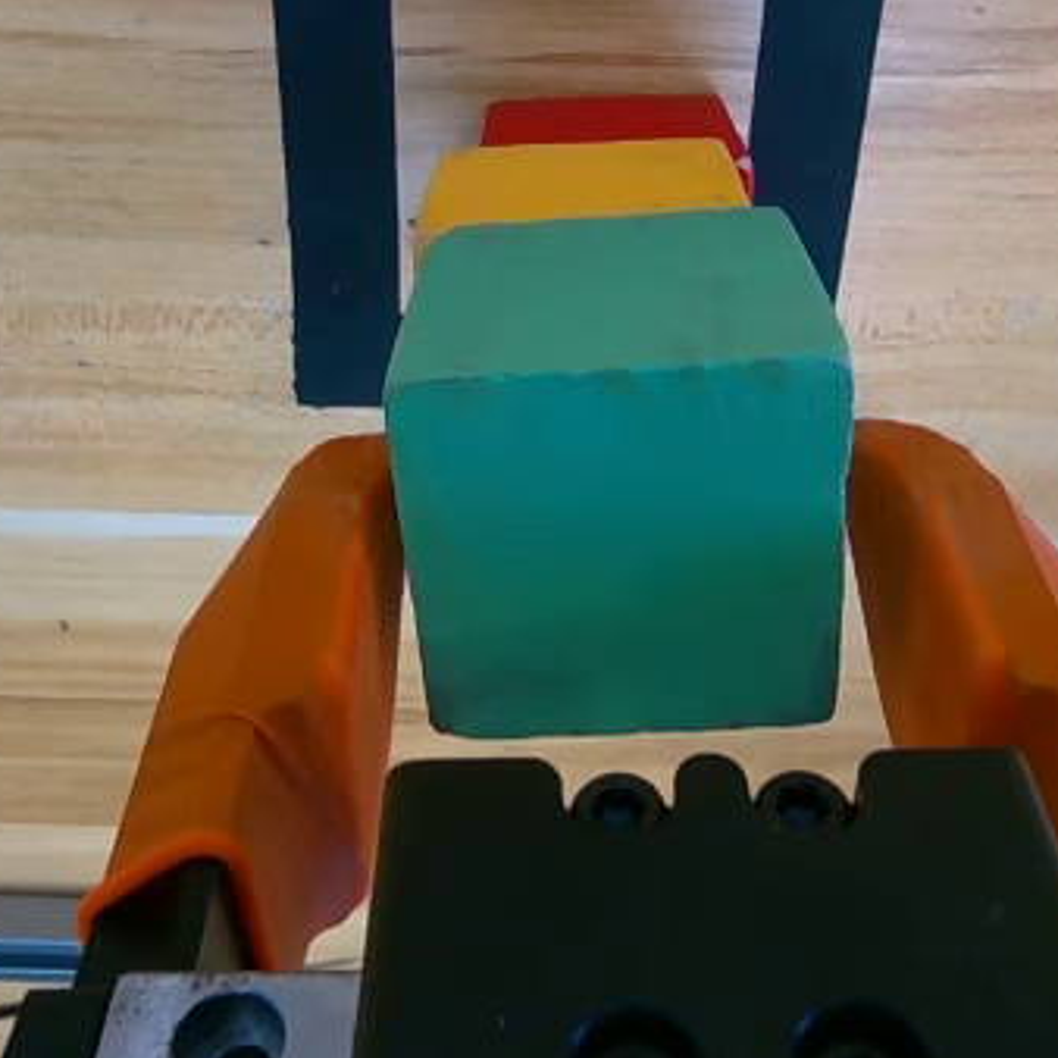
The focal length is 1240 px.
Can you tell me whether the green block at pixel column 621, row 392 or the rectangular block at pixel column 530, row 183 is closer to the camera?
green block
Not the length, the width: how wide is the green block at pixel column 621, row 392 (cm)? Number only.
4.1
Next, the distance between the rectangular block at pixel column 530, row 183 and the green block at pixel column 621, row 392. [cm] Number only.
6.2
